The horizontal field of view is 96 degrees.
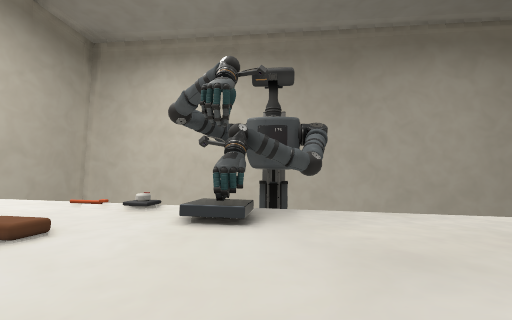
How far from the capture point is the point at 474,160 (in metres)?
3.88

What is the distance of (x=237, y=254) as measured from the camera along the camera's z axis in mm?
288

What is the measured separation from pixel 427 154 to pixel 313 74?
8.034 feet

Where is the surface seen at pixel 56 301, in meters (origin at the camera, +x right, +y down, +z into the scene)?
(-0.152, 0.108, 0.175)

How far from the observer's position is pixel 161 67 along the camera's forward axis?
4703 millimetres

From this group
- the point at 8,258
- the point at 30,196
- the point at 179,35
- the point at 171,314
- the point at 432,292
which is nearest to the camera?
the point at 171,314

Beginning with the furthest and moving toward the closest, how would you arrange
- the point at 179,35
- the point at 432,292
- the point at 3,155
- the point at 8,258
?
1. the point at 179,35
2. the point at 3,155
3. the point at 8,258
4. the point at 432,292

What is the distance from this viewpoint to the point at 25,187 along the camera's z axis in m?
3.66

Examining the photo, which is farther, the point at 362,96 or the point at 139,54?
the point at 139,54

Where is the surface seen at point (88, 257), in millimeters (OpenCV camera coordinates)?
(-196, 114, 268)

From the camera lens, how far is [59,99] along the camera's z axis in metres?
4.20

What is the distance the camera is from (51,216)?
0.52 meters

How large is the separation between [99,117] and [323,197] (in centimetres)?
479.5

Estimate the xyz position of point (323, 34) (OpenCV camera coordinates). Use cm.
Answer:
(128.2, -238.4, 435.3)

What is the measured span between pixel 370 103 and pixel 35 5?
5.92 m

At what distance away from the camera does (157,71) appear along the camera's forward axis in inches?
185.30

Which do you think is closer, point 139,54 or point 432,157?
point 432,157

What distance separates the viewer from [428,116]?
402.1 cm

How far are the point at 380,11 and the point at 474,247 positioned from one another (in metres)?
4.71

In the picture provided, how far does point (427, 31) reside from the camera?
413.1cm

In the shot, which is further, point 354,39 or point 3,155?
point 354,39

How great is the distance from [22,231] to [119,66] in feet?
18.21

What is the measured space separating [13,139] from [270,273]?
495.2 cm
